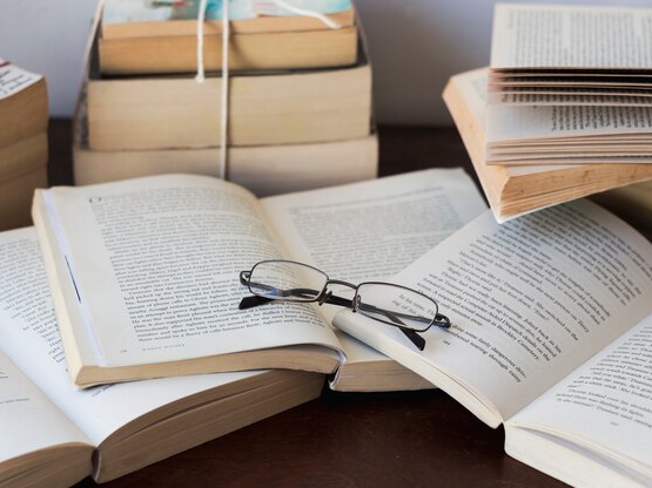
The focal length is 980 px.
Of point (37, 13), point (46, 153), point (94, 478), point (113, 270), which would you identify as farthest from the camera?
point (37, 13)

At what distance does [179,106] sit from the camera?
3.29ft

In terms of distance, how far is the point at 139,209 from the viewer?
91cm

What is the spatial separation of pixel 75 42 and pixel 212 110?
0.94 feet

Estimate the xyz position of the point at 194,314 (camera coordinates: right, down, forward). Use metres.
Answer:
(-0.10, 0.06, 0.78)

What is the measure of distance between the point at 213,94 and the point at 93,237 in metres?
0.22

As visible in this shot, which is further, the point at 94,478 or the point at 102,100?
the point at 102,100

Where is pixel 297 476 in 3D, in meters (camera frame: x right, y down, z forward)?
(-0.02, 0.17, 0.72)

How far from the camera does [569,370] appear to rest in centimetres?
78

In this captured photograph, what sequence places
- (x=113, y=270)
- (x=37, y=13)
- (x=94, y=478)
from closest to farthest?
(x=94, y=478), (x=113, y=270), (x=37, y=13)

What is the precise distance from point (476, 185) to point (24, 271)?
1.70ft

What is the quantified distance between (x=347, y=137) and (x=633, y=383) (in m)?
0.44

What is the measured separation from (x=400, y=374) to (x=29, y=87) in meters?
0.44

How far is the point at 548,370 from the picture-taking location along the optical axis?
2.53 ft

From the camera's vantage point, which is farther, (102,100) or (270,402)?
(102,100)

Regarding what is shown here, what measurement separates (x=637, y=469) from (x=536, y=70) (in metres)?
0.38

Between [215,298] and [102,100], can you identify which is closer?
[215,298]

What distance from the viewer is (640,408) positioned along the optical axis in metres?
0.71

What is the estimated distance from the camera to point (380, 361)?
78 cm

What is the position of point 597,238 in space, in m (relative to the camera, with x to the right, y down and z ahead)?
(0.25, 0.00, 0.92)

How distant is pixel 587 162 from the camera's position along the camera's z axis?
84 centimetres

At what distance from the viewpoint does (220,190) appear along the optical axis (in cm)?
96

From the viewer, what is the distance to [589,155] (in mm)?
845
